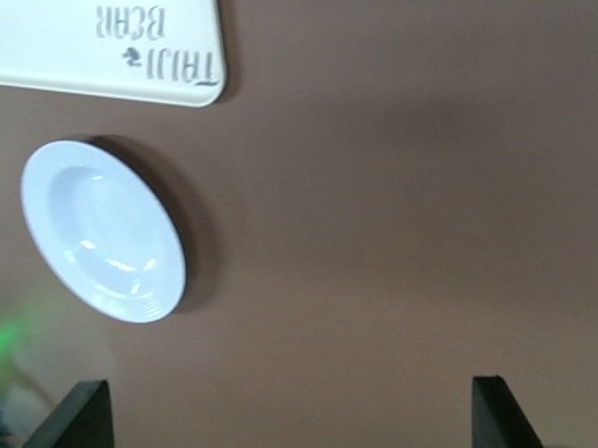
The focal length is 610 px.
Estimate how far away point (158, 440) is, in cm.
83.7
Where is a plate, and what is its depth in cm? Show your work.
Position in the image: (103, 231)
Opposite edges: (30, 158), (176, 304)
Span in the image = sqrt((176 - 30)^2 + (304 - 158)^2) = 206 px
Physical span ≈ 22.0 cm
Distance = focal length * physical span / span in the image = 610 * 22.0 / 206 = 65.1 cm
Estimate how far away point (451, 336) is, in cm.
53.6
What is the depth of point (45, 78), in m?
0.63
